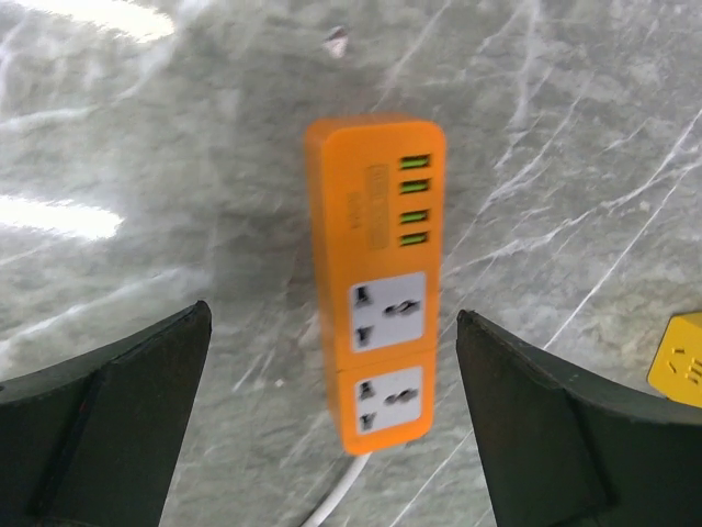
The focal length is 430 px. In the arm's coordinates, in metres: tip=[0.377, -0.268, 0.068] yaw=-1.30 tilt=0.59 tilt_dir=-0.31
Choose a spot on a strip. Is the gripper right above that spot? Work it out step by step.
Strip: at (378, 296)
Where the gripper would land: (296, 261)
Error right in the picture ≈ 0.027 m
Error up in the picture ≈ -0.007 m
Picture right, in the arm's axes = (cos(yaw), sin(yaw)) = (cos(-1.30), sin(-1.30)) = (0.267, -0.964)
Picture up, in the arm's axes = (-sin(yaw), cos(yaw)) = (0.964, 0.267)
Move = error right × picture right + error up × picture up = 0.027 × (0.267, -0.964) + (-0.007) × (0.964, 0.267) = (0.000, -0.028) m
Target = tip + move = (0.377, -0.268) + (0.000, -0.028) = (0.377, -0.296) m
Distance to move = √(0.000² + (-0.028)²) = 0.028 m
Lined up (within 0.02 m)? 0.028 ≥ 0.02, so no
